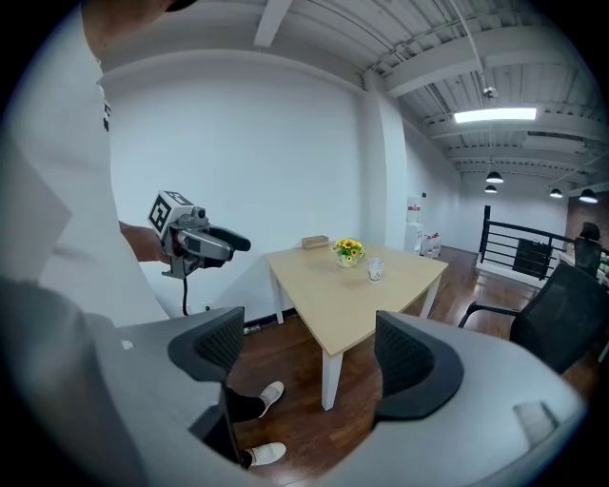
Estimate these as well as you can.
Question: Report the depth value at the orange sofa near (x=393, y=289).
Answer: Not found

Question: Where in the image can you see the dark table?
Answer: Not in this picture

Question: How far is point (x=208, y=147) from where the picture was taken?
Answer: Approx. 87.8 centimetres

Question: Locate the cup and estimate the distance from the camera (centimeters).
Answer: (x=376, y=271), 65.3 centimetres

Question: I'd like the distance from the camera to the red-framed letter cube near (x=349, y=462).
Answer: Not in frame

